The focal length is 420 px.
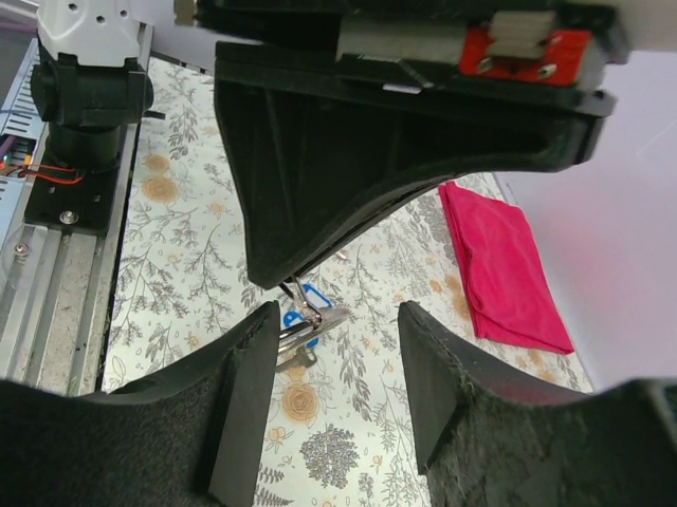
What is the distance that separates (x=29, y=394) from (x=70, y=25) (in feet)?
1.23

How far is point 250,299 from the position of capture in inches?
18.06

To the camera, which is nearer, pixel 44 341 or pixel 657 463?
pixel 657 463

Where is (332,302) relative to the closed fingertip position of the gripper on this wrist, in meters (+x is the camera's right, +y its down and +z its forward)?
(-0.011, 0.036, 0.363)

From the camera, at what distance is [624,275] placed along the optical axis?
680 mm

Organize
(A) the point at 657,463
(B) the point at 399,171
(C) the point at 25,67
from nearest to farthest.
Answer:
(A) the point at 657,463 → (B) the point at 399,171 → (C) the point at 25,67

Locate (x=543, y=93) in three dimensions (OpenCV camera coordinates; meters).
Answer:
(0.033, -0.027, 0.068)

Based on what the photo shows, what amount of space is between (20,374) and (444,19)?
39.4 cm

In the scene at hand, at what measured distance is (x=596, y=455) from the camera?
4.0cm

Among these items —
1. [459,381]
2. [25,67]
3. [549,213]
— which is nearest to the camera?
[459,381]

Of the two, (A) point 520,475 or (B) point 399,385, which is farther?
(B) point 399,385

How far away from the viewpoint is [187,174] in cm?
51.2

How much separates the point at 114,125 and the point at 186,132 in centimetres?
17.3

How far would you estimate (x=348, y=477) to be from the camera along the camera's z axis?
0.40 metres

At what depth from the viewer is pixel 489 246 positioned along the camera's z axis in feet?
2.31

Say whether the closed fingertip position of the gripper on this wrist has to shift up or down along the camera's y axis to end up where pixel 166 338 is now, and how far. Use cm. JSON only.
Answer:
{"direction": "down", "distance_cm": 5.8}

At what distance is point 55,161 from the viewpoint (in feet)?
1.39

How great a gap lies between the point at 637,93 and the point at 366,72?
82.7 centimetres

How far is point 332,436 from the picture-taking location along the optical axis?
0.42 meters

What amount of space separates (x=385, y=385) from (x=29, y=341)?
35.1 centimetres

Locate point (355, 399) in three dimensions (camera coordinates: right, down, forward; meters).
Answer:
(0.015, 0.156, 0.454)

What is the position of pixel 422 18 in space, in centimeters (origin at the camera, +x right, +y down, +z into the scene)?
(1.5, -4.4, 7.5)

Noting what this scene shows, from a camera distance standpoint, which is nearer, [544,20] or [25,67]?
[544,20]

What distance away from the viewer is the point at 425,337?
106 mm

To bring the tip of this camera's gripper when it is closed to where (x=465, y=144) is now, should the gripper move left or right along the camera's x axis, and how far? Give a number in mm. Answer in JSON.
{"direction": "right", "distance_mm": 27}

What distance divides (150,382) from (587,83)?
0.311ft

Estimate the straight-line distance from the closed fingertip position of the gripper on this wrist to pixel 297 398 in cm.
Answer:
30.3
